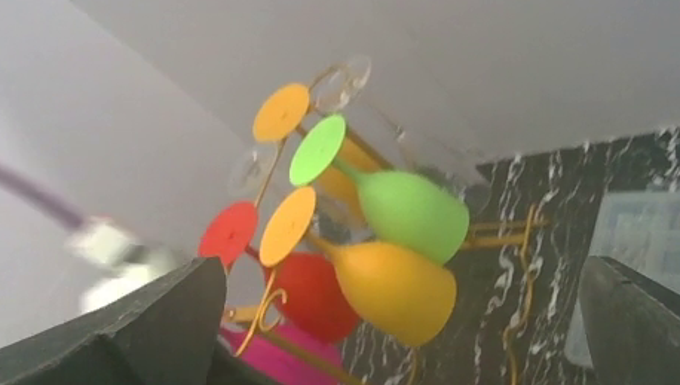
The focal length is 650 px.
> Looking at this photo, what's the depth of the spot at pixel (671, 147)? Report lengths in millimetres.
Depth: 737 mm.
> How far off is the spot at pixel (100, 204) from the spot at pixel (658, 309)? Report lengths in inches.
Roughly 36.1 in in a straight line.
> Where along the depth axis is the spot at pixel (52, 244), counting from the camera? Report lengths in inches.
About 34.8 in.
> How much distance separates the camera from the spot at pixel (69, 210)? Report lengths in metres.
Roughly 0.896 m from the viewpoint.
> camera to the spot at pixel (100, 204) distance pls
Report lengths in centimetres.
The depth is 93.4 cm.
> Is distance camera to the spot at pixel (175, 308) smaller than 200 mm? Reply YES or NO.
YES
